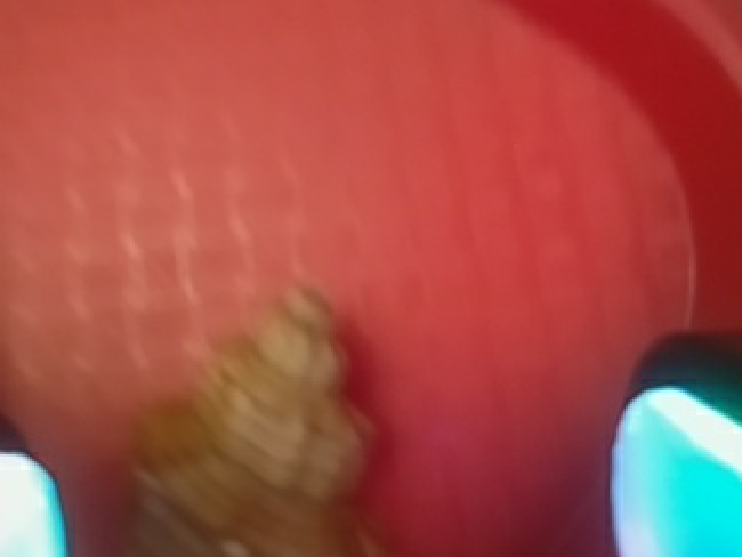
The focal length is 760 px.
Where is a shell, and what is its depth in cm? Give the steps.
Pixel: (261, 519)
Opposite edges: (132, 523), (355, 496)
Apparent size = sqrt((355 - 132)^2 + (523 - 496)^2) = 225 px
Actual size ≈ 3.0 cm
Depth = focal length * actual size / apparent size = 760 * 3.0 / 225 = 10.1 cm
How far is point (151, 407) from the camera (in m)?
0.109
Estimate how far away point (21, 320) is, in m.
0.112
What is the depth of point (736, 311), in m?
0.104
